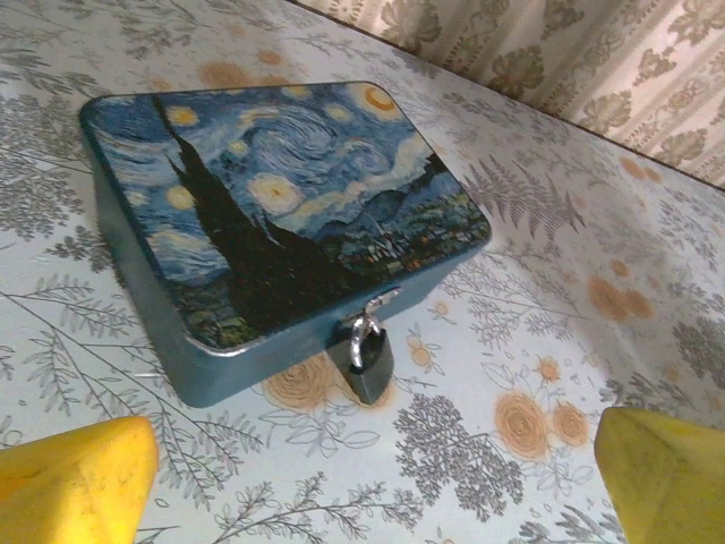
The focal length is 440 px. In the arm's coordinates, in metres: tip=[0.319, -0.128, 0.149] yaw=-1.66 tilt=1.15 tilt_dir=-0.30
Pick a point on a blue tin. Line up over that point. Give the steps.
Blue tin: pixel (263, 210)
Going straight down, the gripper lands at: (246, 520)
Gap right in the image ~ -0.026 m, after correcting for the viewing angle (in raw pixels, the point is right of the landing spot)
Gap up in the image ~ 0.106 m
Image right, in the arm's axes = (cos(yaw), sin(yaw)) = (cos(-1.66), sin(-1.66)) = (-0.089, -0.996)
Image up, in the arm's axes = (-sin(yaw), cos(yaw)) = (0.996, -0.089)
Move = gap right * image right + gap up * image up = -0.026 * (-0.089, -0.996) + 0.106 * (0.996, -0.089) = (0.108, 0.016) m
New position = tip + move = (0.319, -0.128) + (0.108, 0.016) = (0.427, -0.112) m
Distance to move = sqrt(0.108**2 + 0.016**2) = 0.109 m
Lined up before the move (within 0.02 m)? 0.109 >= 0.02, so no
